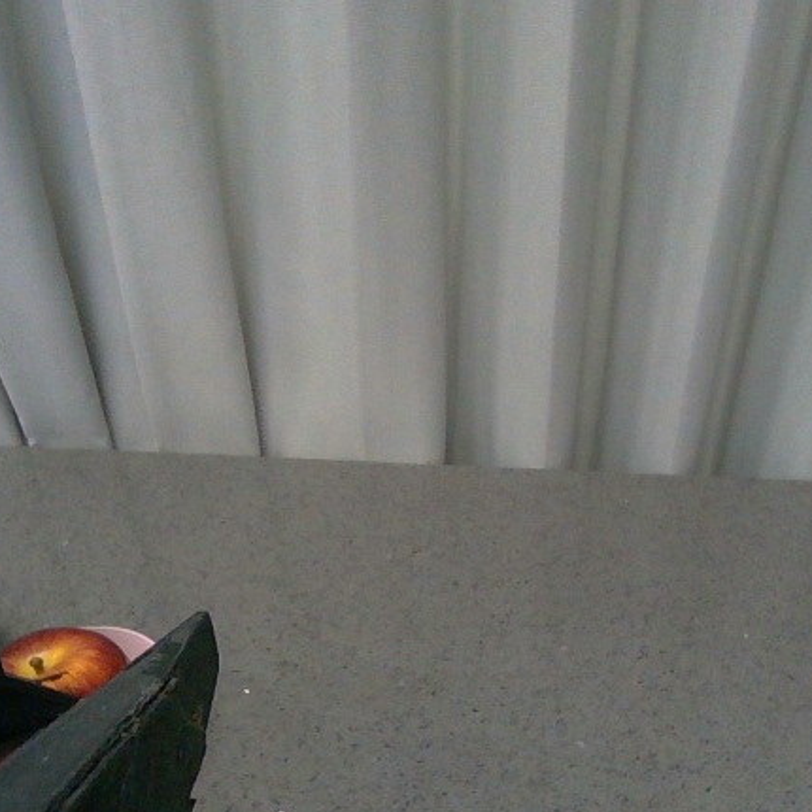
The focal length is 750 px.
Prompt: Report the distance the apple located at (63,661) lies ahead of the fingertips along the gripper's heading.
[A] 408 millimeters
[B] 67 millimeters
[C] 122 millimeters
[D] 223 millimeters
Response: D

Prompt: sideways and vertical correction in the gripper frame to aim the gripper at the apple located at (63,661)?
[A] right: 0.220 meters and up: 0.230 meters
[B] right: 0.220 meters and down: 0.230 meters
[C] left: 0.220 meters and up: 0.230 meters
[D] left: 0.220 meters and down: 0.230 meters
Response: D

